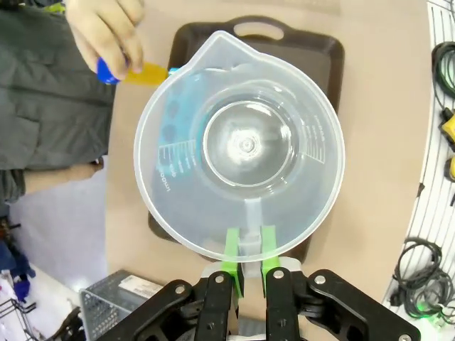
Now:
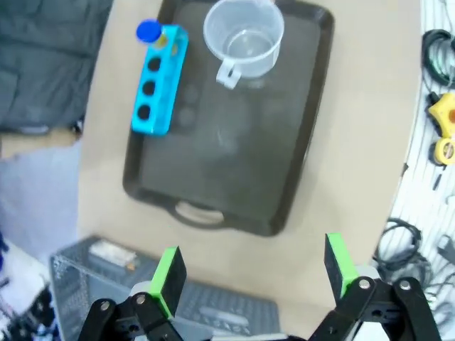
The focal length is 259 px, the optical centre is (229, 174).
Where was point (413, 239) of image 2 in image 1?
[432, 256]
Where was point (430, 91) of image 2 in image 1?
[443, 107]
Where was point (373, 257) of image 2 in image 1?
[394, 277]
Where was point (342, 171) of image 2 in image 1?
[358, 202]
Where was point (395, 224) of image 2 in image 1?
[414, 243]
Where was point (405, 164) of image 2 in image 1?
[421, 184]
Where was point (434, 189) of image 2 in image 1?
[451, 205]
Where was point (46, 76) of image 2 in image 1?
[66, 122]
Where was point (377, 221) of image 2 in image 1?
[394, 246]
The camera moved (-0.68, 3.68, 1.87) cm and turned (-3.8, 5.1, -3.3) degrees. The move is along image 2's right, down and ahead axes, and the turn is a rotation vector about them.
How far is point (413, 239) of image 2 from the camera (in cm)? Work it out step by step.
Same point in image 1: (432, 256)
Lens distortion: too large to triangulate
Depth by eye ≈ 51.9 cm
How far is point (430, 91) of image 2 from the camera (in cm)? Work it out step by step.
Same point in image 1: (443, 107)
Lens distortion: too large to triangulate
Depth by eye ≈ 44.9 cm
